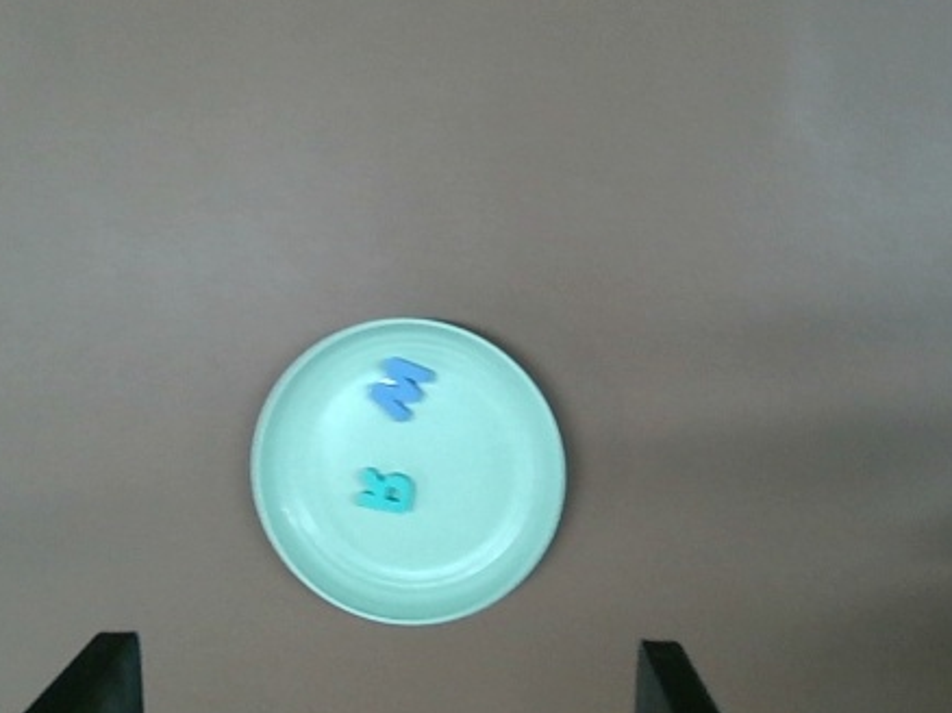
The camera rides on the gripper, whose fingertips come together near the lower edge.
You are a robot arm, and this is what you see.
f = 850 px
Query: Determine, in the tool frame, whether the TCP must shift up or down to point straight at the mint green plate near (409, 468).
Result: down
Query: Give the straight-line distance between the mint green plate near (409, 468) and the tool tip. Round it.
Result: ~39 cm
